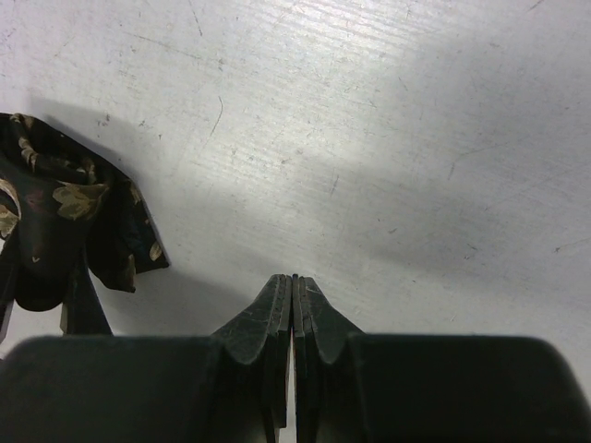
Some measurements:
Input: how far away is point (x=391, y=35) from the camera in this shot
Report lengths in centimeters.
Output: 14.8 cm
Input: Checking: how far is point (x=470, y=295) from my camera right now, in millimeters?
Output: 177 mm
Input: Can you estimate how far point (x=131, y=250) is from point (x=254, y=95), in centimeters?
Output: 12.3 cm
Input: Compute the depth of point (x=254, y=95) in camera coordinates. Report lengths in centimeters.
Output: 17.4 cm
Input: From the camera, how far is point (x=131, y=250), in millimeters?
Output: 223 mm
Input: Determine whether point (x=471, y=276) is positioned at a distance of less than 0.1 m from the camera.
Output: no
